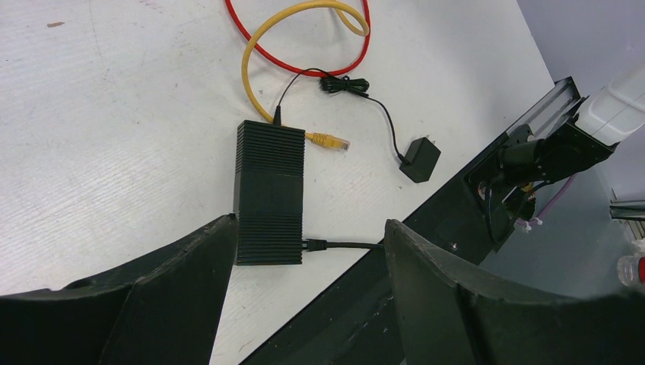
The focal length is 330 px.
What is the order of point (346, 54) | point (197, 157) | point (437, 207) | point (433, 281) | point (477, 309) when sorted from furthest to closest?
point (437, 207), point (346, 54), point (197, 157), point (433, 281), point (477, 309)

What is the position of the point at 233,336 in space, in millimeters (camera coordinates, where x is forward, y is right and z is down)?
(316, -84, 145)

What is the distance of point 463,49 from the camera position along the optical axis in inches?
20.72

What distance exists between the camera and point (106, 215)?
0.280 m

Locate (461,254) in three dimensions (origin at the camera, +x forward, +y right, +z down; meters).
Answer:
(0.462, 0.198, 0.095)

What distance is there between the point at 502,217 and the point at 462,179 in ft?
0.324

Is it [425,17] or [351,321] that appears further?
[425,17]

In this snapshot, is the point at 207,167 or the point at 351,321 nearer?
the point at 207,167

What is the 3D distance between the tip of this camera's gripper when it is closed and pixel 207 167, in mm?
207

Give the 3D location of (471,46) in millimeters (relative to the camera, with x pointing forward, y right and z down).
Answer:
(538, 249, -231)

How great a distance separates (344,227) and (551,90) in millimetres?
544

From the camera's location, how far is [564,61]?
65.1cm

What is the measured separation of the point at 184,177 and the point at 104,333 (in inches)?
10.62

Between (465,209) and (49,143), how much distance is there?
48.8cm

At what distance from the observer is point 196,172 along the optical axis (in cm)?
31.8

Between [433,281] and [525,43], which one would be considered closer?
[433,281]

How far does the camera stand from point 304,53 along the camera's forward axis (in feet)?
1.280

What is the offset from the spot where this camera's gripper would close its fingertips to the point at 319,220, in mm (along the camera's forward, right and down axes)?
(223, 4, 22)

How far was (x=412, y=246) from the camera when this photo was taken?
105 millimetres

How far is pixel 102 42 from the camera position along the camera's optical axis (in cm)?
29.5

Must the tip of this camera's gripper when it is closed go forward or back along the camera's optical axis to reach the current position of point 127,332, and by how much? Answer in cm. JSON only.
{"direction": "back", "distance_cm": 8.2}

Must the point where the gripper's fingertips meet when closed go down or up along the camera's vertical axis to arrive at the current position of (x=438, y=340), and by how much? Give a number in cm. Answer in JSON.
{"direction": "down", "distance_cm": 2.1}

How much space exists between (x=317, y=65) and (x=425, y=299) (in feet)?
1.166

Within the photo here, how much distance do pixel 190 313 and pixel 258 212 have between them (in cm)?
21.7

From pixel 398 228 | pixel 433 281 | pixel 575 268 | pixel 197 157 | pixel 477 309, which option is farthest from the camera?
pixel 575 268

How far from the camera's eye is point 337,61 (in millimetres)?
410

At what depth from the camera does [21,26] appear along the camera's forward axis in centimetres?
27.0
